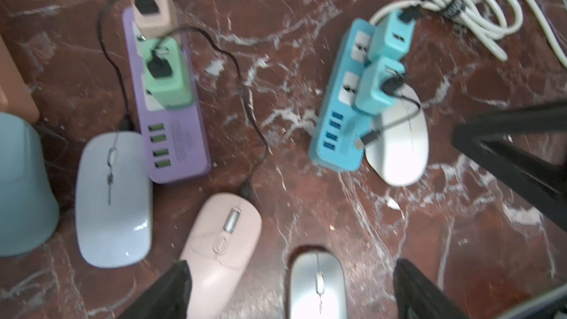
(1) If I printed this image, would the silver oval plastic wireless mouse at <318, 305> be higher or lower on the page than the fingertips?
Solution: Lower
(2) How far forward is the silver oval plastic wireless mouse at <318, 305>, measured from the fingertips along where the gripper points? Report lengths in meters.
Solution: 0.071
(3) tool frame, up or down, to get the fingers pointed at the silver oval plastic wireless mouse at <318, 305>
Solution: down
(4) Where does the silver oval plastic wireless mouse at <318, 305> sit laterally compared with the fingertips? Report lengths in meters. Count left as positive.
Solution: -0.025
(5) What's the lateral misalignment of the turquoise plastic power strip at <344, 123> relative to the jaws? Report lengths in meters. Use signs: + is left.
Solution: -0.055
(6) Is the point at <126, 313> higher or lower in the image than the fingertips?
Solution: Lower
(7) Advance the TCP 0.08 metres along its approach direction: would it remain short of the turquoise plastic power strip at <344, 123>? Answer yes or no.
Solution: Yes
